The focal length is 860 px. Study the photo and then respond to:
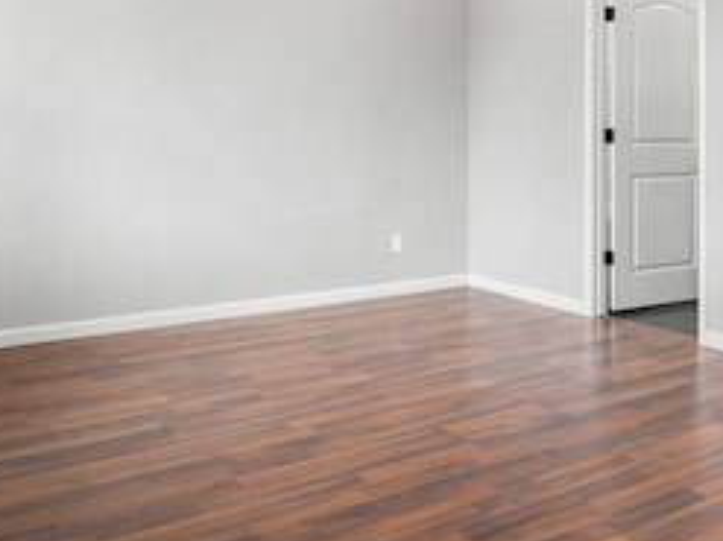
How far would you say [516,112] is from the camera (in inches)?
226

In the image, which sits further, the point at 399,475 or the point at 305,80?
the point at 305,80

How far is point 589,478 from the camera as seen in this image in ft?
9.32

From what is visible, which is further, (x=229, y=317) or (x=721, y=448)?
(x=229, y=317)

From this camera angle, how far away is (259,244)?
563 cm

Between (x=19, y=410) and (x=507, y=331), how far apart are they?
2381 millimetres

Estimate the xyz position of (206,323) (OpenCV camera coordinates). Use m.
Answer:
(-0.86, 0.28, 5.47)

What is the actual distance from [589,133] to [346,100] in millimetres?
1650

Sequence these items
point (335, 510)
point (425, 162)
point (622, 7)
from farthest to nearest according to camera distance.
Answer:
point (425, 162), point (622, 7), point (335, 510)

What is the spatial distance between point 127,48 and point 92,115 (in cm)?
42

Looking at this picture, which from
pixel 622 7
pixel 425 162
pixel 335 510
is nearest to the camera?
pixel 335 510

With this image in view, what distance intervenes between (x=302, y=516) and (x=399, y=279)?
11.3ft

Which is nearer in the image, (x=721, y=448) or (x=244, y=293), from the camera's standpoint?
(x=721, y=448)

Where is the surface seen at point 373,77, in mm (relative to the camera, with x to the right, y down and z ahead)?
(95, -1320, 5818)

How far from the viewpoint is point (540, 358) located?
14.2ft

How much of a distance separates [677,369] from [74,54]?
363cm

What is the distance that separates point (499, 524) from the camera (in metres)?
2.58

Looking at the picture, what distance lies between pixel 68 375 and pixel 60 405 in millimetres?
470

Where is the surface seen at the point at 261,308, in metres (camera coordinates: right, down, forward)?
(-0.57, 0.21, 5.68)

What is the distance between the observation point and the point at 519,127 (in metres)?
5.72

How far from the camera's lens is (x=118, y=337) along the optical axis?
5206 millimetres

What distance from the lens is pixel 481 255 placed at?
20.4 feet

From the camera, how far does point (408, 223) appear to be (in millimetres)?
6068
